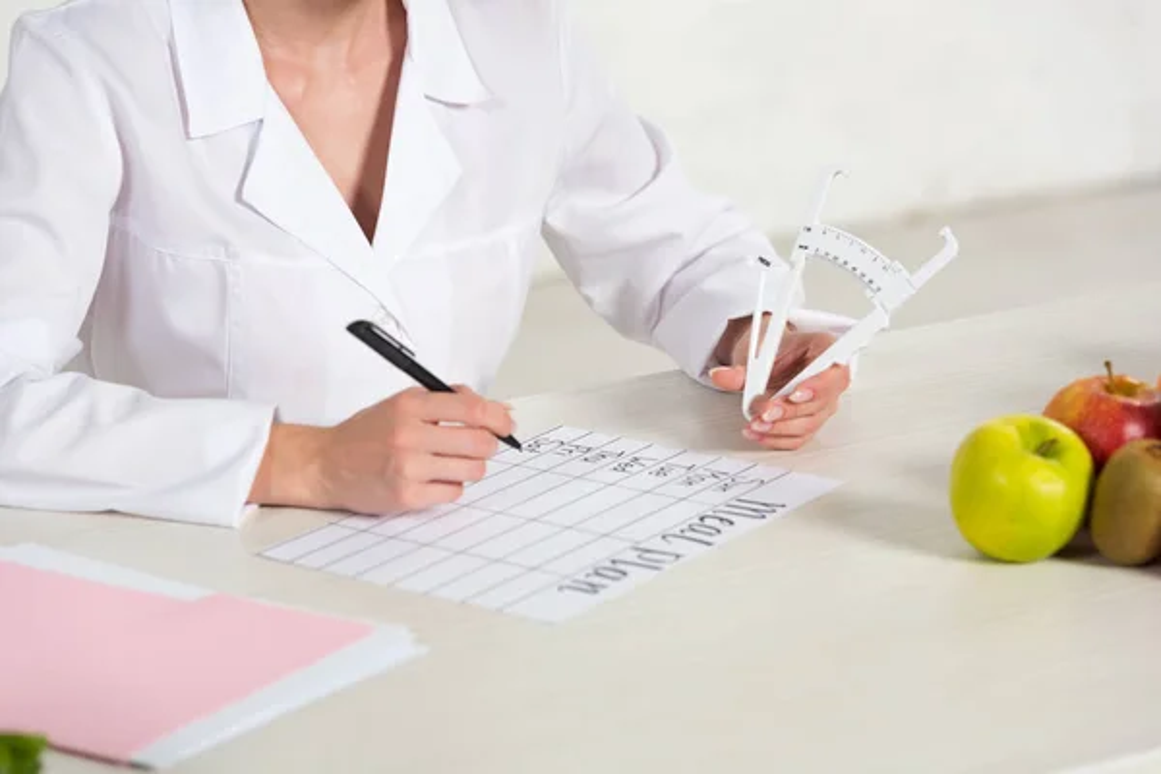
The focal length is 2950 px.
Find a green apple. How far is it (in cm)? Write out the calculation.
Position in the image: (1020, 486)
Edges: (987, 556), (1053, 420)
Size in pixels = sqrt((1053 - 987)**2 + (556 - 420)**2) = 151 px
Physical size ~ 8.2 cm
Distance from the camera = focal length * physical size / size in pixels = 2950 * 8.2 / 151 = 160.2 cm
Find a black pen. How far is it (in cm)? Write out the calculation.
Position in the image: (407, 362)
Edges: (355, 322), (521, 449)
Size in pixels = sqrt((521 - 355)**2 + (449 - 322)**2) = 209 px
Physical size ~ 12.1 cm
Distance from the camera = focal length * physical size / size in pixels = 2950 * 12.1 / 209 = 170.8 cm
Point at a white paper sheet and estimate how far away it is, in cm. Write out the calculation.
Position in the image: (558, 525)
Edges: (267, 556), (836, 482)
Size in pixels = sqrt((836 - 267)**2 + (556 - 482)**2) = 574 px
Physical size ~ 32.7 cm
Distance from the camera = focal length * physical size / size in pixels = 2950 * 32.7 / 574 = 168.1 cm
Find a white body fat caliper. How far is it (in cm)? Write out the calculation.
Position in the image: (856, 264)
Edges: (742, 403), (945, 227)
Size in pixels = sqrt((945 - 742)**2 + (403 - 227)**2) = 269 px
Physical size ~ 16.6 cm
Distance from the camera = focal length * physical size / size in pixels = 2950 * 16.6 / 269 = 182.0 cm
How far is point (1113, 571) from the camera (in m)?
1.605
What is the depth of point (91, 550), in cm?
167.1
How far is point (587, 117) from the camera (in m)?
2.143
